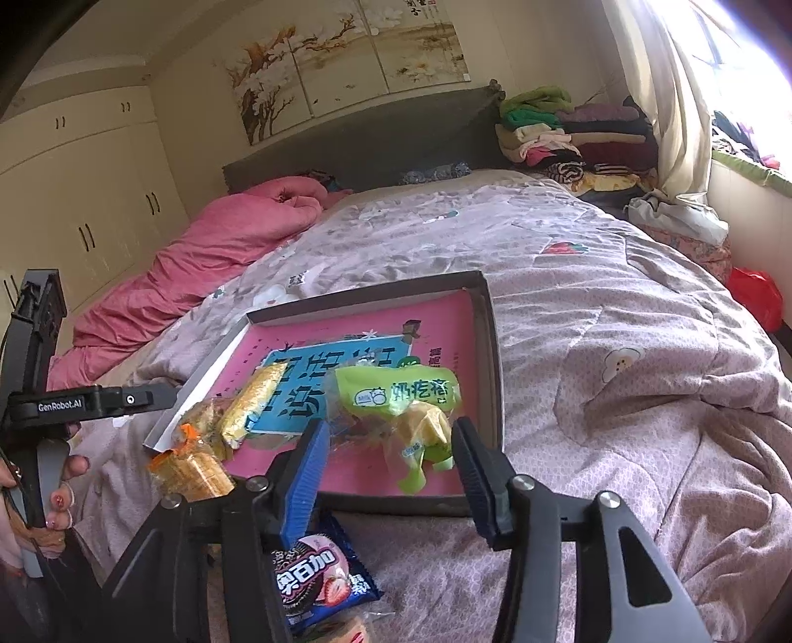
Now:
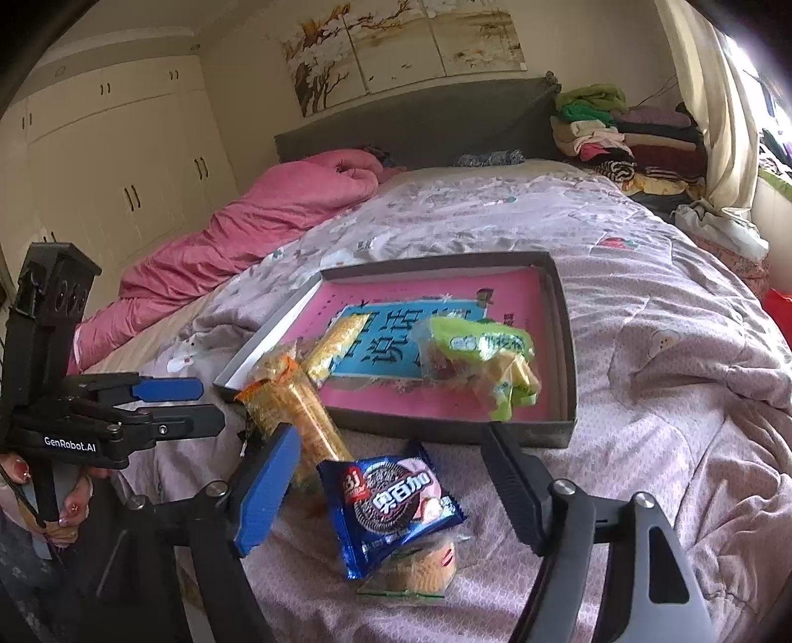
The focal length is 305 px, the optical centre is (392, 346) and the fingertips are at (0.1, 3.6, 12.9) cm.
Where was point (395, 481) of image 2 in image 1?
[297, 560]
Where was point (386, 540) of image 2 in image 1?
[290, 622]
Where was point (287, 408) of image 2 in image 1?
[190, 481]
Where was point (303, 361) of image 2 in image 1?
[218, 422]
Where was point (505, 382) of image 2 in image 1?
[416, 443]
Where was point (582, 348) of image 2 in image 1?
[519, 383]
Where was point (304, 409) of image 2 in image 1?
[205, 482]
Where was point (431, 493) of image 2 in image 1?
[336, 572]
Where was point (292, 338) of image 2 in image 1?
[214, 393]
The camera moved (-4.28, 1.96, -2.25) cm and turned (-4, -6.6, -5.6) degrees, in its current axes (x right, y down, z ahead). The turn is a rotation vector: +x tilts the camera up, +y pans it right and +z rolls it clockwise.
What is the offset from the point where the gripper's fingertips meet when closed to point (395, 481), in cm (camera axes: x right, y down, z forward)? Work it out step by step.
In image 1: (297, 560)
Lens distortion: too large to triangulate
Depth: about 14.8 cm
Right of the camera: about 0.2 cm
Down from the camera: about 7.1 cm
From the fingertips = (right, down, depth) - fingertips = (0.2, 7.1, 14.8) - (0.1, 3.6, 12.9) = (0.1, 3.5, 1.9) cm
Between the fingers? no
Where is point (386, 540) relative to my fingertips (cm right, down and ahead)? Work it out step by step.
In image 1: (290, 622)
Lens distortion: too large to triangulate
Depth: about 12.1 cm
Right of the camera: about -0.3 cm
Down from the camera: about 9.1 cm
From the fingertips = (right, down, depth) - fingertips = (-0.3, 9.1, 12.1) - (0.1, 3.6, 12.9) = (-0.4, 5.5, -0.8) cm
Between the fingers? no
